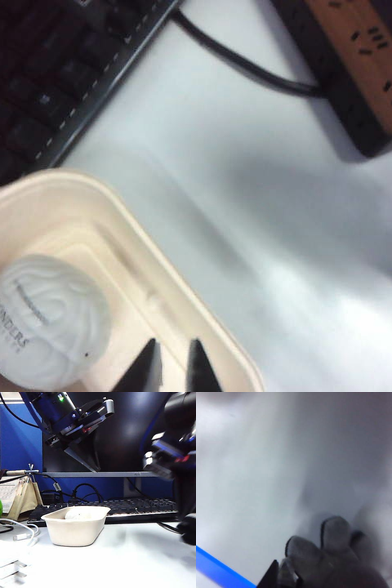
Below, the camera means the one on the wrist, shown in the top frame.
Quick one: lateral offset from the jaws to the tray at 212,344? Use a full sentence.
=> The lateral offset of the tray at 212,344 from the gripper fingertips is 0.9 cm right.
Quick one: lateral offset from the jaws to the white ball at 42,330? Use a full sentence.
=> The lateral offset of the white ball at 42,330 from the gripper fingertips is 7.1 cm left.
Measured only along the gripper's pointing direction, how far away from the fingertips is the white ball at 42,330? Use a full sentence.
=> In the gripper's forward direction, the gap from the tips to the white ball at 42,330 measures 5.8 cm.
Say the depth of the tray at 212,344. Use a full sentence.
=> The tray at 212,344 has a depth from the camera of 19.7 cm.
